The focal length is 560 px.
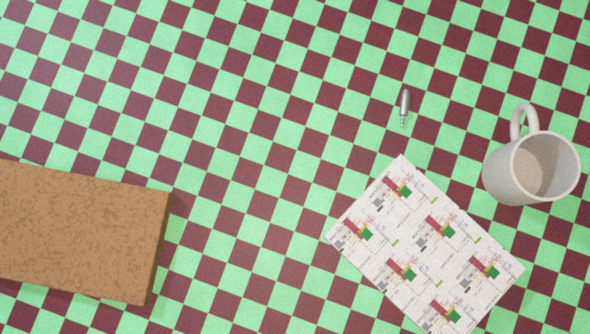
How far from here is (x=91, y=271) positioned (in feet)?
1.953

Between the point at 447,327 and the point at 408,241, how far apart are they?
9.6 cm

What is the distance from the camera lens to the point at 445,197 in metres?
0.601

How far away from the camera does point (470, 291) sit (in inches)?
23.16

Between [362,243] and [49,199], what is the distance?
33.8cm

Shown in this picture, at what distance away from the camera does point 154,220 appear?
0.602 meters

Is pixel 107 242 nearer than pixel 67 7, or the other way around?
pixel 107 242

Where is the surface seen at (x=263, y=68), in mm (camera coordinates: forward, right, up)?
(651, -36, 113)

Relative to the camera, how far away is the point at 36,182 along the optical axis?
607 mm

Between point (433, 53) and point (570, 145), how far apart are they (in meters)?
0.184

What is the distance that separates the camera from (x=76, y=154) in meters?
0.638

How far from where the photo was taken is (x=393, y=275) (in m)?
0.590

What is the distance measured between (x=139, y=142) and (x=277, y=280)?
21.9cm

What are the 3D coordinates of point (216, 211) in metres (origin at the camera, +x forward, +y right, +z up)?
(0.630, -0.088, -0.049)

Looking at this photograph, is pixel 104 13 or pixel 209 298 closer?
pixel 209 298

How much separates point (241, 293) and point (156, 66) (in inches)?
10.85

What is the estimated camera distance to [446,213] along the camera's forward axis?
0.598 metres

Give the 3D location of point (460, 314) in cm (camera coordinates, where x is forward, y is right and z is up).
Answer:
(58.5, 17.1, -15.3)

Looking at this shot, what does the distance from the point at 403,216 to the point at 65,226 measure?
1.183ft

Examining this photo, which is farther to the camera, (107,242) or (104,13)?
(104,13)

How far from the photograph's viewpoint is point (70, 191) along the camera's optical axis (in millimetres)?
606
